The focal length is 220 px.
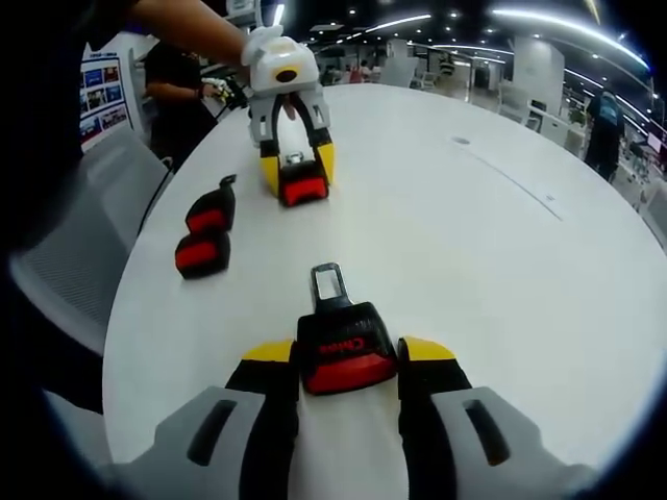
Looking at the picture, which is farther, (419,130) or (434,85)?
(434,85)

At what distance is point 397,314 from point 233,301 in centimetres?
12.5

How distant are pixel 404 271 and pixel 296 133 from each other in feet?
1.40

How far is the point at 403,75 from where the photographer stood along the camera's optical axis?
113.9cm

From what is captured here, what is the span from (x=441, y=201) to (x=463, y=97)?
5.14 m

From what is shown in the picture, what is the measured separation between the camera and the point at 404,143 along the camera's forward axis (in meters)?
0.35

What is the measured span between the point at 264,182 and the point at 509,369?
34.1cm

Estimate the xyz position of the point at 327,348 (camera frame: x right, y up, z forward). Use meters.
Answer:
(-0.006, -0.050, 0.102)

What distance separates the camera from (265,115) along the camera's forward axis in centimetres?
22.1

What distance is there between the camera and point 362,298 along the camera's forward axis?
0.499ft

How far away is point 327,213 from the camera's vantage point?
0.737 ft

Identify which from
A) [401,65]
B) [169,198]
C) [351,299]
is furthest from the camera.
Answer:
[401,65]

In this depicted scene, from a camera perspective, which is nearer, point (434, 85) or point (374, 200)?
point (374, 200)

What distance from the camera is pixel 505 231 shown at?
0.595 feet

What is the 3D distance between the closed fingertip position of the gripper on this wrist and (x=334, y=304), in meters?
0.03

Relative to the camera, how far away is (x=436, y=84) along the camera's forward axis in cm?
344.8

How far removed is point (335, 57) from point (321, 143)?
5557mm

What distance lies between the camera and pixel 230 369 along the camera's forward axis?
11.9cm

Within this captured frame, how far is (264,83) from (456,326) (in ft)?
0.93

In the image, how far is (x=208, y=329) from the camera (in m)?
0.14

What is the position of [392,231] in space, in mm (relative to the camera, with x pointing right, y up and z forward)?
(49, 14, 196)

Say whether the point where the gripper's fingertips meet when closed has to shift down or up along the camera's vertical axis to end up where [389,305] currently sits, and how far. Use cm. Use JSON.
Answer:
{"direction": "up", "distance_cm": 2.1}

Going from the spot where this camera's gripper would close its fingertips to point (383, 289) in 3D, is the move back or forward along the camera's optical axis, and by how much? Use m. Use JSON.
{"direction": "forward", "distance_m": 0.030}

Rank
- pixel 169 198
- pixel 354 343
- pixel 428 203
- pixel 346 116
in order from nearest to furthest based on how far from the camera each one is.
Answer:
pixel 354 343, pixel 428 203, pixel 169 198, pixel 346 116

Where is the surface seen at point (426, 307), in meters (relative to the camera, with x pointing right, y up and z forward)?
(0.061, -0.042, 0.141)

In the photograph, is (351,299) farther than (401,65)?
No

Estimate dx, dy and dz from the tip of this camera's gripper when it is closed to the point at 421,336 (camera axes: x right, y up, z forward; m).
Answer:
(0.049, 0.004, 0.001)
